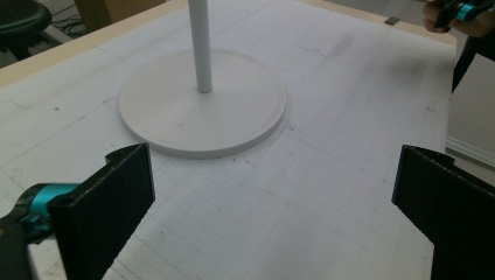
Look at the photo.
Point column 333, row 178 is 0.0 cm above the work surface.
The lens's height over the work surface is 21.0 cm.
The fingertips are 12.1 cm off the work surface.
